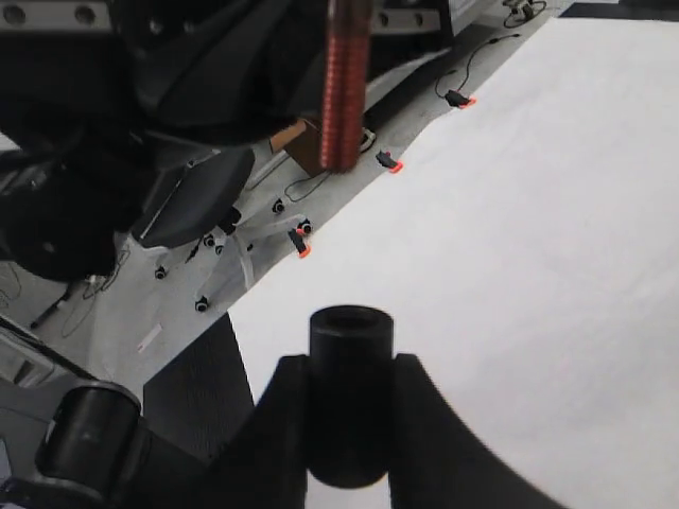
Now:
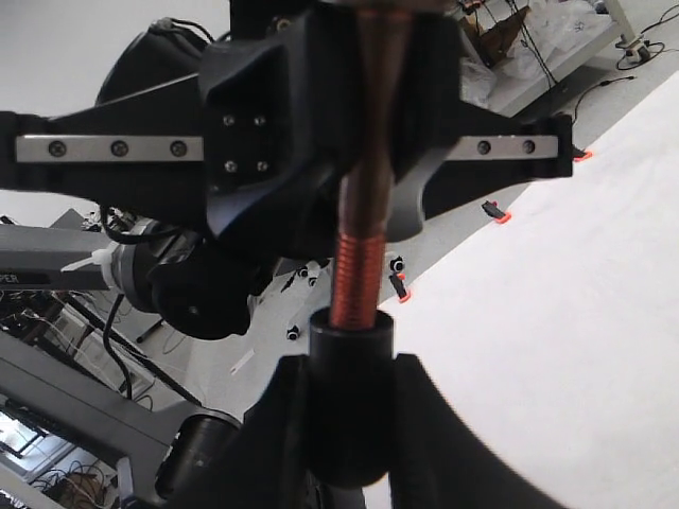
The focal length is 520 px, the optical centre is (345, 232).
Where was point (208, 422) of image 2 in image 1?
[93, 394]
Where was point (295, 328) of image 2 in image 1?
[203, 298]
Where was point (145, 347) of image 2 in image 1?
[40, 332]
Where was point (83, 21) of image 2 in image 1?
out of view
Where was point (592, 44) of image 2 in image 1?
[479, 2]
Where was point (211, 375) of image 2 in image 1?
[116, 355]
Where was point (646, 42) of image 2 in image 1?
[528, 1]
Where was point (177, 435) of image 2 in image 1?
[60, 410]
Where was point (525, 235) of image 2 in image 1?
[416, 182]
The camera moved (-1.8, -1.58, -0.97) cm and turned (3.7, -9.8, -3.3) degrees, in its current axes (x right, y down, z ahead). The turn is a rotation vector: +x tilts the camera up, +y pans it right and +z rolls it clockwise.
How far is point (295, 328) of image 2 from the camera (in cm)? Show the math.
In image 1: (203, 298)
Lens distortion: small
Without the rotation = (203, 298) rotated by (-3.7, 9.8, 3.3) degrees = (290, 324)
Parallax in x = 290 - 295 = -5 px, too small to triangulate
Depth by eye ~ 265.3 cm
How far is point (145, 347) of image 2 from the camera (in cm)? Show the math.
In image 1: (40, 332)
Lens distortion: small
Without the rotation = (40, 332) rotated by (-3.7, 9.8, 3.3) degrees = (141, 344)
Parallax in x = 141 - 145 = -4 px, too small to triangulate
Depth by eye ~ 397.8 cm
